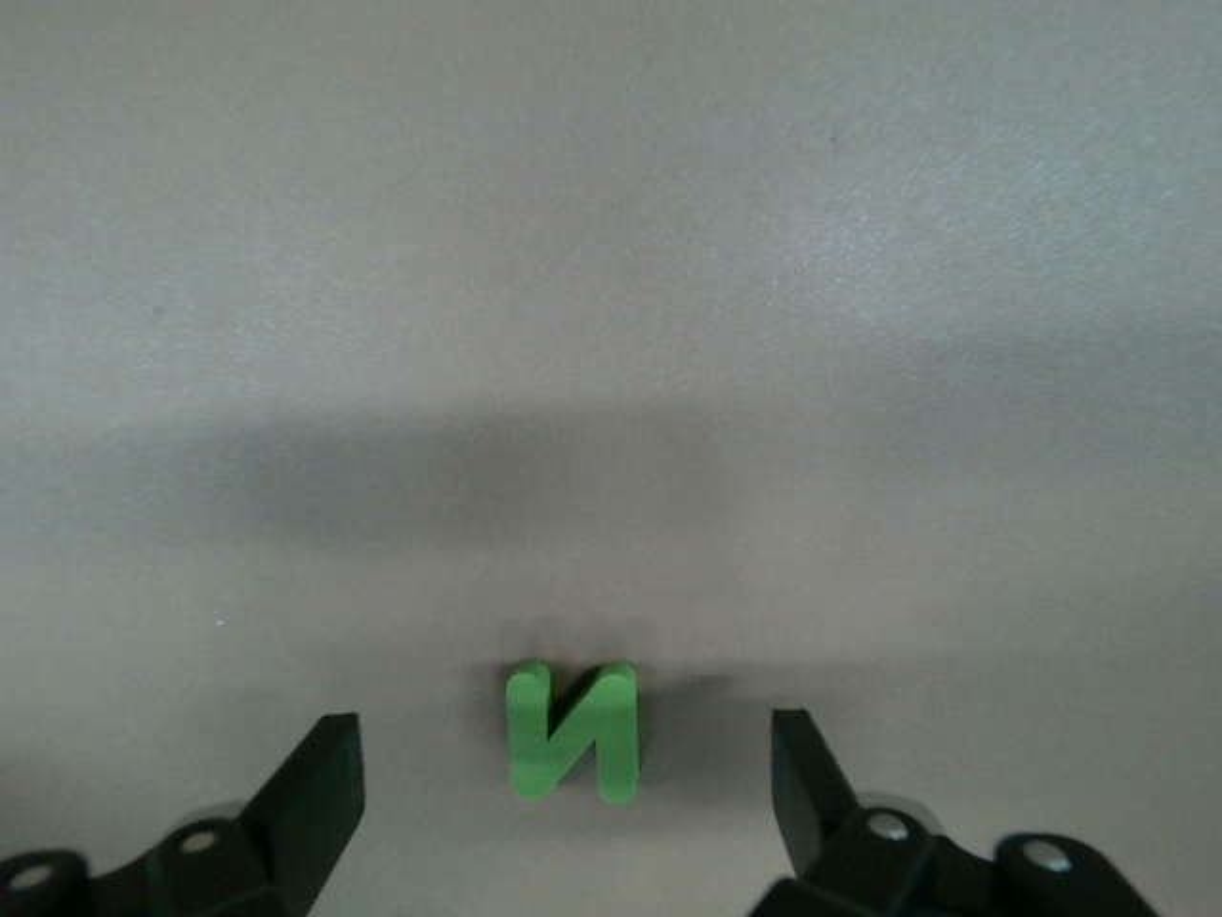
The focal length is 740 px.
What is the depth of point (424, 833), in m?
0.186
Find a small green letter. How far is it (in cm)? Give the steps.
Pixel: (600, 721)
Opposite edges: (508, 731), (638, 731)
Size in the image = 638 − 508 = 130 px
Physical size ≈ 3.0 cm
Depth = focal length × physical size ÷ size in the image = 740 × 3.0 ÷ 130 = 17.1 cm
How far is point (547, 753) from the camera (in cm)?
17.1
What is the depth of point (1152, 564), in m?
0.162
